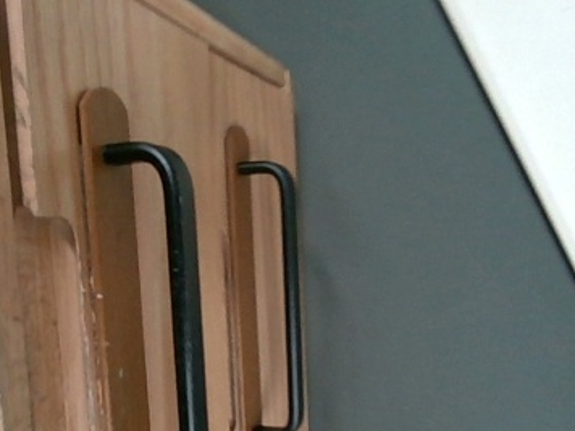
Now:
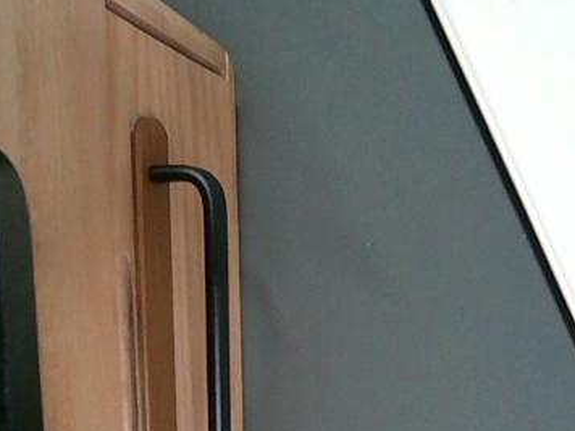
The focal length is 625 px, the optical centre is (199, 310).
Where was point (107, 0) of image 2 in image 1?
[208, 43]
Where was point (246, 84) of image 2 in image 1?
[302, 95]
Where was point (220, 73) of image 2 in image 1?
[282, 87]
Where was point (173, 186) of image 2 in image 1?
[254, 177]
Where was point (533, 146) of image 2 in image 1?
[541, 135]
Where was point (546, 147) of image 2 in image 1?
[552, 136]
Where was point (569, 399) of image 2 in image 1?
out of view
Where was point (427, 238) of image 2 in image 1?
[455, 214]
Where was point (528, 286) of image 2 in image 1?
[541, 250]
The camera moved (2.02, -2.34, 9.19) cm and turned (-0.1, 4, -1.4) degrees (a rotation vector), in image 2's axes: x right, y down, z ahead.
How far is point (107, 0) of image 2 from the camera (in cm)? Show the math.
Match in image 1: (208, 43)
Lens distortion: small
Without the rotation = (208, 43) rotated by (0.1, -4, 1.4) degrees = (171, 41)
Parallax in x = 171 − 107 = 64 px
Pixels from centre = 171 − 199 = -28 px
Depth = (focal length × move right − pixels from centre × move ahead) / parallax = (625 × 2.02 − (-28) × 9.19) / 64 = (1262.5 − (-257.32)) / 64 = 1519.82 / 64 = 23.7 cm
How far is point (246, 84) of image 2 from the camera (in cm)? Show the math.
Match in image 1: (302, 95)
Lens distortion: small
Without the rotation = (302, 95) rotated by (0.1, -4, 1.4) degrees = (263, 98)
Parallax in x = 263 − 246 = 17 px
Pixels from centre = 263 − 199 = 64 px
Depth = (focal length × move right − pixels from centre × move ahead) / parallax = (625 × 2.02 − 64 × 9.19) / 17 = (1262.5 − 588.16) / 17 = 674.34 / 17 = 39.7 cm
